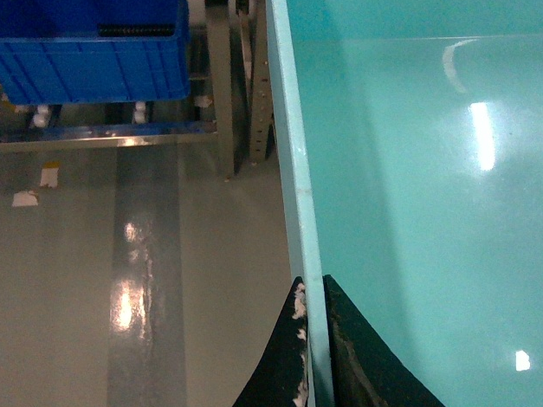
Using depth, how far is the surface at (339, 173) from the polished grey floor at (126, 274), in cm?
82.1 cm
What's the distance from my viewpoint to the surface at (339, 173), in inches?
7.2 in
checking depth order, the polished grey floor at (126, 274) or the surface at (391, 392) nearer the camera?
the surface at (391, 392)
